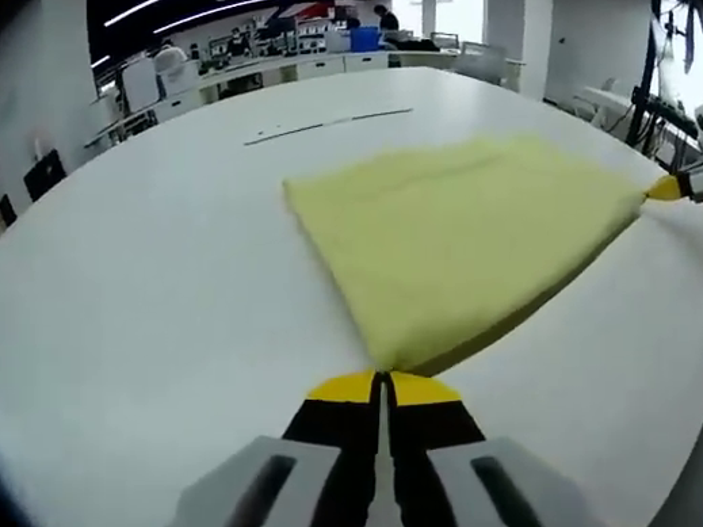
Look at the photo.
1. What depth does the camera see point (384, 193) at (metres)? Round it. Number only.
0.23
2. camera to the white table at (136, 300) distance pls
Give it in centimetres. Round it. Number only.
19
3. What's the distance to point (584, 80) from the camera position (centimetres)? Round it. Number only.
251
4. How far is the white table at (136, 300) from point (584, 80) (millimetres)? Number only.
5091
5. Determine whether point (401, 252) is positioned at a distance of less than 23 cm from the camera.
yes
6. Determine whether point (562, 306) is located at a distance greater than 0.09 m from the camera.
yes
